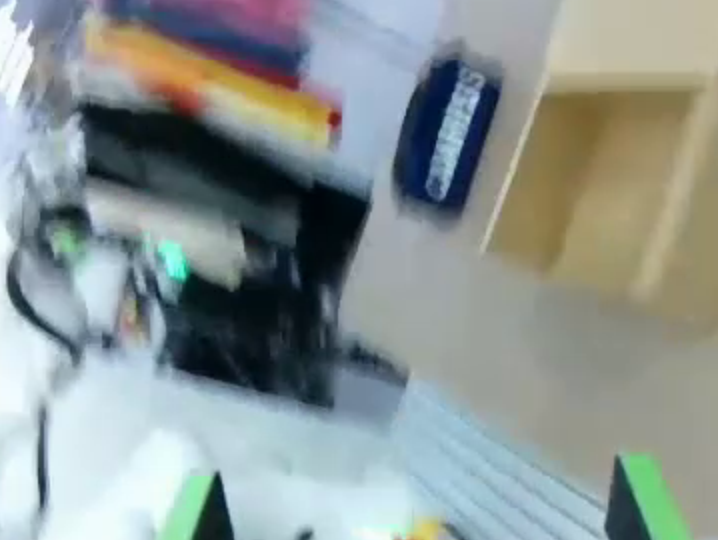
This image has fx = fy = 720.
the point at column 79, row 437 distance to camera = 181.2cm.
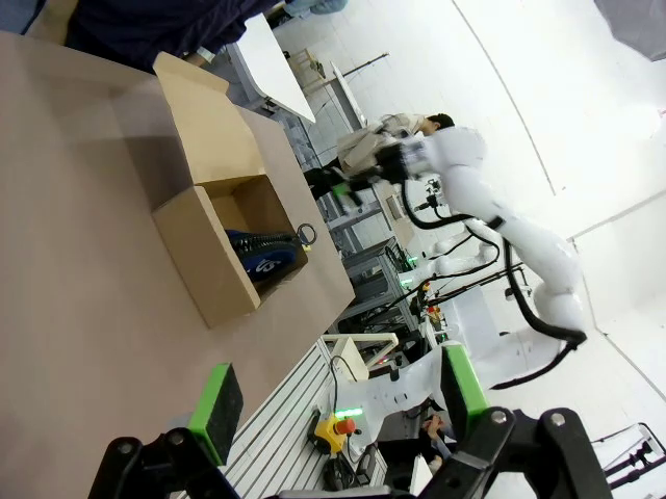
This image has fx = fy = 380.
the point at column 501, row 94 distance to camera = 372.7cm.
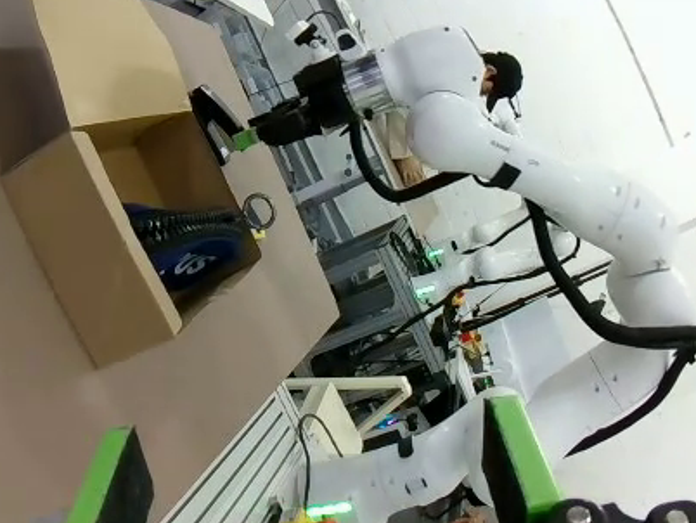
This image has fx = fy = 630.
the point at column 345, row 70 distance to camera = 79.7cm.
